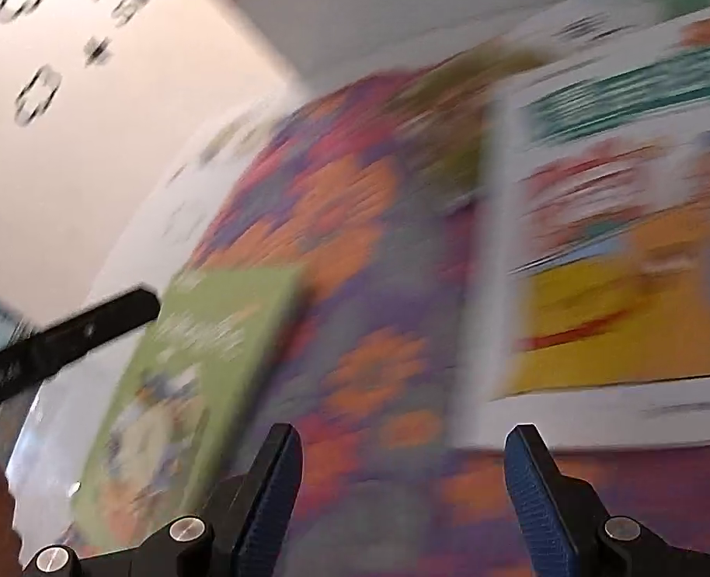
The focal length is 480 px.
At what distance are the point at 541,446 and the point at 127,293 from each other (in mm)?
173

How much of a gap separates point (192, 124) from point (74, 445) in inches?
56.97

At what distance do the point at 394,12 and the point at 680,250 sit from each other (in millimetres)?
412

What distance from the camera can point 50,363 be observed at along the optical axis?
0.470ft

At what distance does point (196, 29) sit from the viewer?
157.5cm

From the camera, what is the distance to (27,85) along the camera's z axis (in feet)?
3.86

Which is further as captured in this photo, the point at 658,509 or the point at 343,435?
the point at 343,435

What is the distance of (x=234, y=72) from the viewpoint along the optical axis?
170.5 cm

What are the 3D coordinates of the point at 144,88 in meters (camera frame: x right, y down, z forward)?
(-0.751, -0.702, 1.466)

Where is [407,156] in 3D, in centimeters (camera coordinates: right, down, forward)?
(3.3, -8.5, 29.9)

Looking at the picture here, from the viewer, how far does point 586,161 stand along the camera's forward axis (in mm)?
195

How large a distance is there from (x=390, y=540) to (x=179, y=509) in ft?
0.40

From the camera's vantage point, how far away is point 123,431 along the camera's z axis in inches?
11.79

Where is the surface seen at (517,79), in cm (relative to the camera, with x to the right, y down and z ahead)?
(9.5, -12.7, 25.6)

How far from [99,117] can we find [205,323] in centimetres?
144.3

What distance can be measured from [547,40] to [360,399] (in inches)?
10.99

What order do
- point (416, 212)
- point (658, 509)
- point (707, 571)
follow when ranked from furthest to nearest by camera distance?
point (416, 212)
point (658, 509)
point (707, 571)

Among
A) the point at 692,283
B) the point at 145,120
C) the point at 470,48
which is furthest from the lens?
the point at 145,120

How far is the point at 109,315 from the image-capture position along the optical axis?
181 mm

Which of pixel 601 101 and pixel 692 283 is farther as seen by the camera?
pixel 601 101

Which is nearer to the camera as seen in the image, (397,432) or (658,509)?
(658,509)

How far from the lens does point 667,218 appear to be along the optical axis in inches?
6.11

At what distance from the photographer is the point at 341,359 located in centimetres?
23.6
